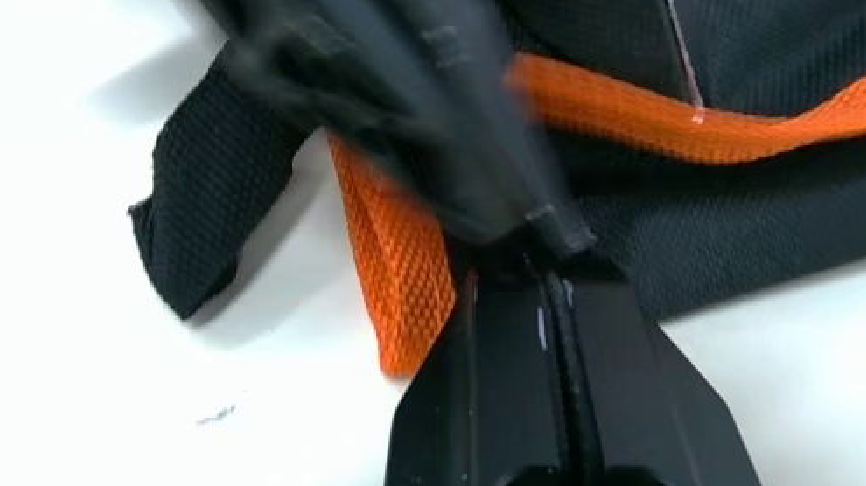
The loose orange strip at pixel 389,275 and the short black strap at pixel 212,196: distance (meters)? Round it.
0.03 meters.
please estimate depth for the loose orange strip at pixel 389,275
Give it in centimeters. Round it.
10 centimeters.
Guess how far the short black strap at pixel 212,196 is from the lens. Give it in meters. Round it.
0.10 meters.
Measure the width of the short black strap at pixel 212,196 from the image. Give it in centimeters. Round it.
2 centimeters.
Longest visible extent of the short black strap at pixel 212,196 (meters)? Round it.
0.03 meters.
